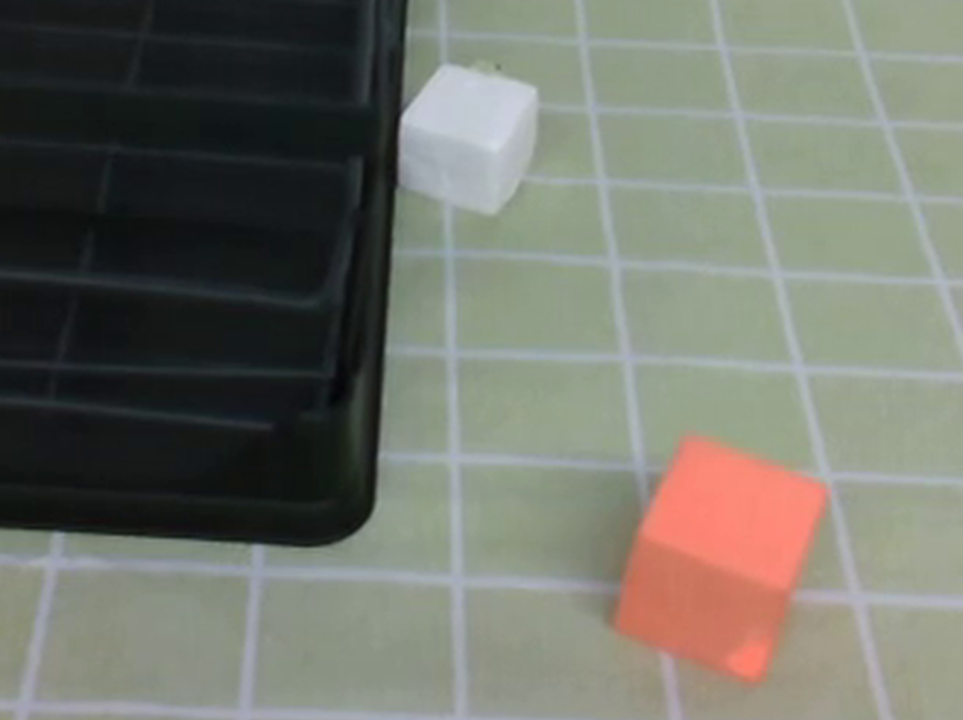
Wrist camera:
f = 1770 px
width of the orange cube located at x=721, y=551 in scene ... 0.037 m
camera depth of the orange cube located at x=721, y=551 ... 0.404 m
